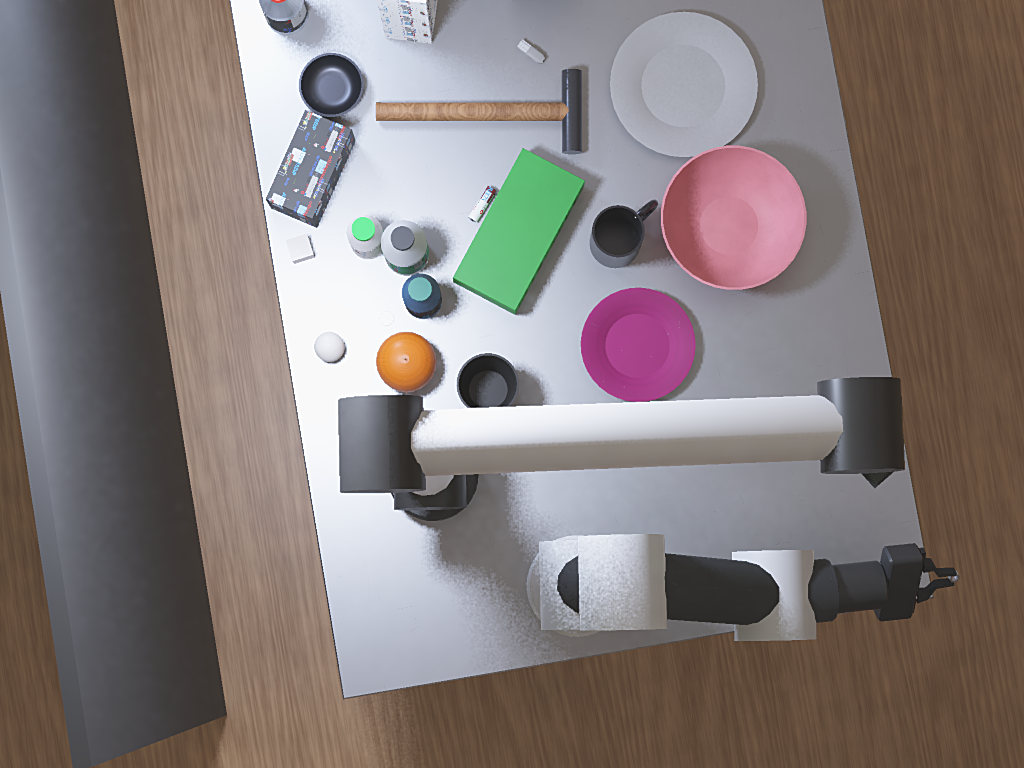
Q: distance between the mug located at (619, 234) and the cup located at (487, 382)? -> 26 centimeters.
Tell me which of the bottle located at (365, 236) and the surface at (261, 451) is more distant from the lens. -> The surface at (261, 451).
I'm wondering how far the surface at (542, 259) is from the bottle located at (365, 236). -> 24 centimeters.
Distance from the bowl located at (733, 217) to the surface at (747, 107)? -> 15 centimeters.
